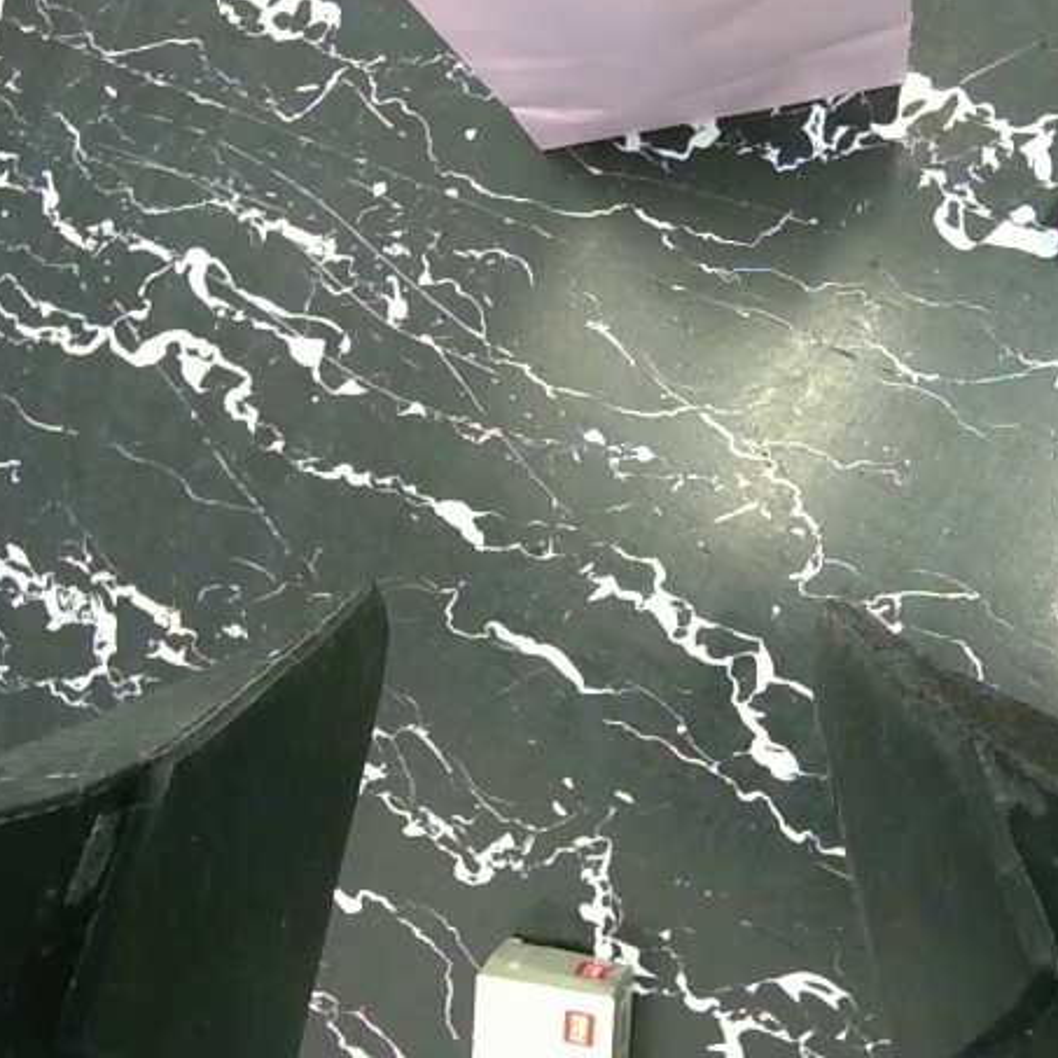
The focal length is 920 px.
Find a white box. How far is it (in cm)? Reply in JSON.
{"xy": [545, 1000], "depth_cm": 34.2}
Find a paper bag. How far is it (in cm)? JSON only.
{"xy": [603, 36], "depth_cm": 29.3}
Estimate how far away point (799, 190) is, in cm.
36.1
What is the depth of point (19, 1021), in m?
0.063
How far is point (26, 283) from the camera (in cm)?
46.4
